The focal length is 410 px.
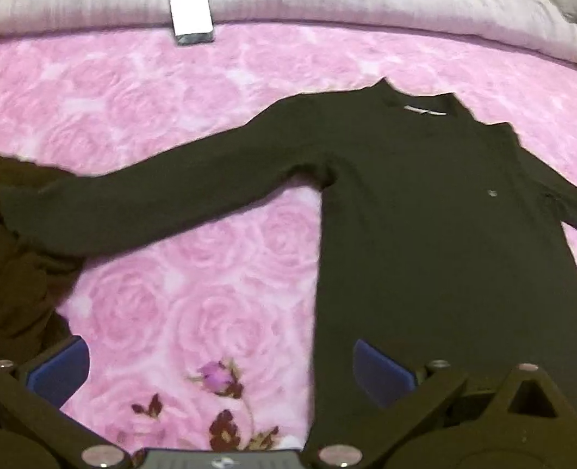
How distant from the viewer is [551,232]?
0.601 meters

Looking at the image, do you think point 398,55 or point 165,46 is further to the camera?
point 398,55

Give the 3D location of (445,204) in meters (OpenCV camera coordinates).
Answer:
(0.236, -0.045, 0.583)

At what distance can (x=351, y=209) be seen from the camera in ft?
1.744

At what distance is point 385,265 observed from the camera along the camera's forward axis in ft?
1.619

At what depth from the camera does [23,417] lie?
0.210ft

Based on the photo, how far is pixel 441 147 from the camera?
660 mm

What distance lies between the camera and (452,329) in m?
0.463

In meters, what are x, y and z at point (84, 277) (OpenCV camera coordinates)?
(-0.226, 0.047, 0.416)

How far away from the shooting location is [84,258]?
420 mm

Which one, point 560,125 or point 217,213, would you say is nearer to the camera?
point 217,213

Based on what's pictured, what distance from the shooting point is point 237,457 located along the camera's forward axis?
6.2 cm

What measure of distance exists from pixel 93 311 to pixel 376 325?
30.8cm

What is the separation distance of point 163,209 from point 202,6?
19.50 inches

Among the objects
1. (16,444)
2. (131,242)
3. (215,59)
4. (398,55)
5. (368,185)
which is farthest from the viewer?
(398,55)

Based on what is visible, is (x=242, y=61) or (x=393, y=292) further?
(x=242, y=61)

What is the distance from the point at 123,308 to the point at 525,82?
108.3 centimetres

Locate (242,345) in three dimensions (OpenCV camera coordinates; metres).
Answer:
(-0.046, 0.113, 0.410)

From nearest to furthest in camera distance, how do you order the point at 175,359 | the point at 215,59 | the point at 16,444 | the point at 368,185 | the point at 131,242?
the point at 16,444
the point at 175,359
the point at 131,242
the point at 368,185
the point at 215,59

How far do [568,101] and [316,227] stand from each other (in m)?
0.965

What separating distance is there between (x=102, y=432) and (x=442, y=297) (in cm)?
41.3

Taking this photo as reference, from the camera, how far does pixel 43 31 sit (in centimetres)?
65.9

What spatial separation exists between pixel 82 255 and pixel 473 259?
1.634 ft
